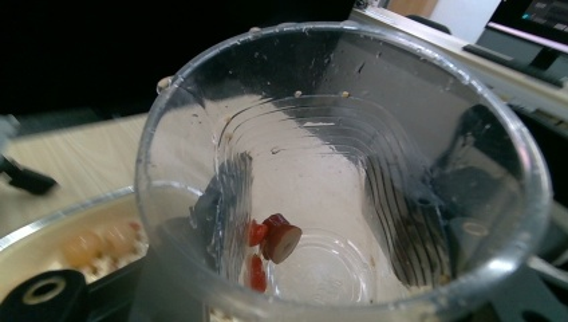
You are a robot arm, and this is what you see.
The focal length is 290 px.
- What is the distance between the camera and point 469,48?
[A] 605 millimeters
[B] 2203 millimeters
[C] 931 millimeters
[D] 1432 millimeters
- D
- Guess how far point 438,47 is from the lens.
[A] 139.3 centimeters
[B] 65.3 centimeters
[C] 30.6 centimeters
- A
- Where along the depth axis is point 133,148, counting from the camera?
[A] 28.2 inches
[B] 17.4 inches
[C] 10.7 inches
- B
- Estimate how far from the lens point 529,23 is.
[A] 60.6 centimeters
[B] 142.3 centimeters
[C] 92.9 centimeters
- B
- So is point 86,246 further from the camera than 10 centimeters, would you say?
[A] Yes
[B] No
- A
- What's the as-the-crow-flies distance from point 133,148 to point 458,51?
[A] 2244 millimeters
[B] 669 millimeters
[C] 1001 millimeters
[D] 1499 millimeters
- D
